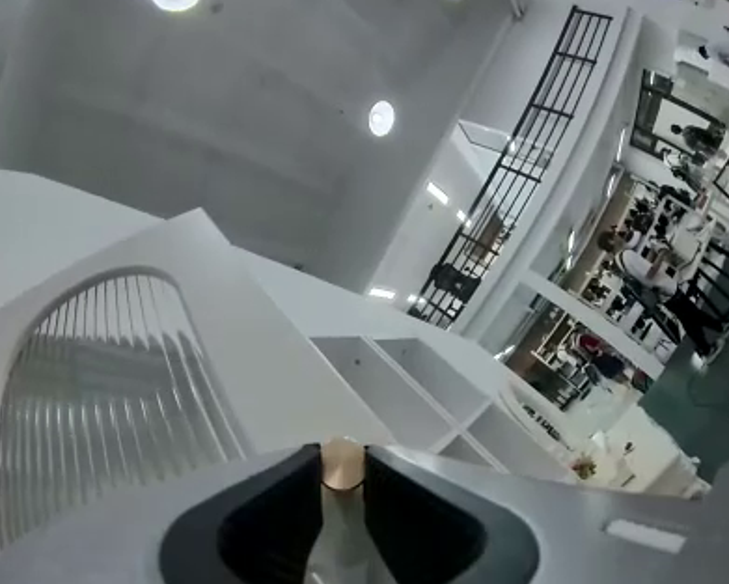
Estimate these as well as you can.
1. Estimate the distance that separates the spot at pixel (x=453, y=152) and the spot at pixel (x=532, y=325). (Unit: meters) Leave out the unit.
4.73
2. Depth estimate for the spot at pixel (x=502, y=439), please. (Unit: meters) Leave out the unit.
0.71
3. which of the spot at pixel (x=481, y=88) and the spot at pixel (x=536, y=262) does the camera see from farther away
spot at pixel (x=481, y=88)
